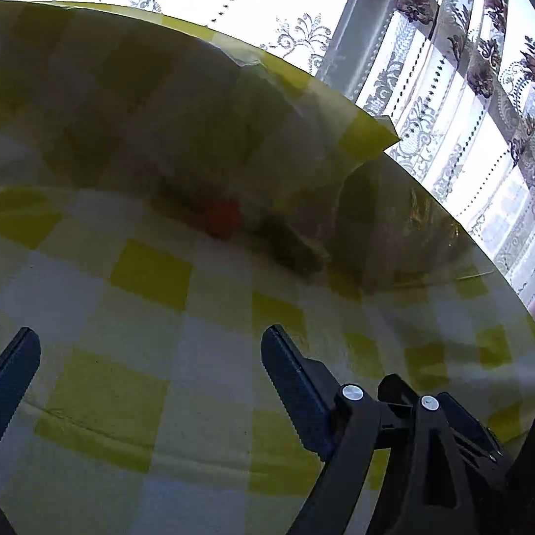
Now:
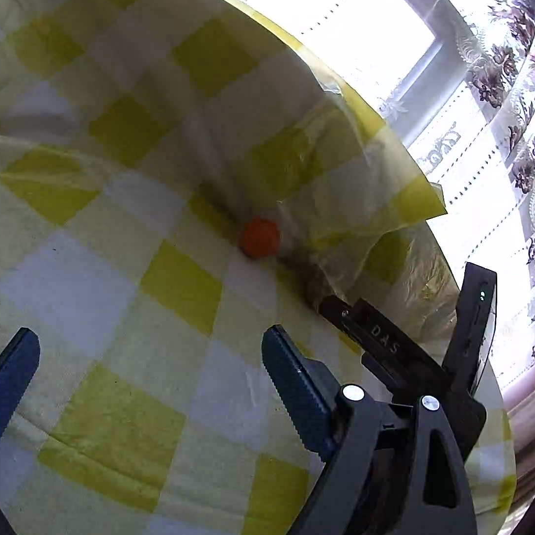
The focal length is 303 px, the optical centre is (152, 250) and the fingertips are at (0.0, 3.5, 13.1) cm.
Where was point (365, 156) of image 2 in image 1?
[300, 113]
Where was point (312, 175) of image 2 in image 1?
[255, 146]
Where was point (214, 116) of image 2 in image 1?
[151, 121]
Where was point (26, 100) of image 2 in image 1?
out of view
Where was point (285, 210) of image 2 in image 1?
[240, 185]
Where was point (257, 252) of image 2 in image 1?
[222, 231]
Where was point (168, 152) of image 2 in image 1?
[120, 165]
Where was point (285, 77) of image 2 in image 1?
[203, 66]
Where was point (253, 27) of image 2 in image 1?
[163, 32]
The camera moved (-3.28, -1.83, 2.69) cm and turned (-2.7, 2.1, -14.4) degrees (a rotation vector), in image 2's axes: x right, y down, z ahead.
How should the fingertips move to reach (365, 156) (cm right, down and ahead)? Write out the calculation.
In image 1: (300, 113)
Lens distortion: too large to triangulate
Estimated depth ≈ 21.3 cm
Right of the camera ≈ 19.2 cm
Down from the camera ≈ -8.4 cm
Offset = (right, down, depth) - fingertips = (19.2, -8.4, 21.3) - (0.0, 3.5, 13.1) = (19.2, -11.9, 8.2) cm
If I closed now, would that point be between the fingertips? no
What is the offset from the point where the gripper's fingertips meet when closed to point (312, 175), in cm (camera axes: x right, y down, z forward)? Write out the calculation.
In image 1: (255, 146)
Lens distortion: too large to triangulate
Estimated depth ≈ 23.8 cm
Right of the camera ≈ 14.3 cm
Down from the camera ≈ -6.6 cm
Offset = (right, down, depth) - fingertips = (14.3, -6.6, 23.8) - (0.0, 3.5, 13.1) = (14.3, -10.1, 10.7) cm
If I closed now, would that point be between the fingertips? no
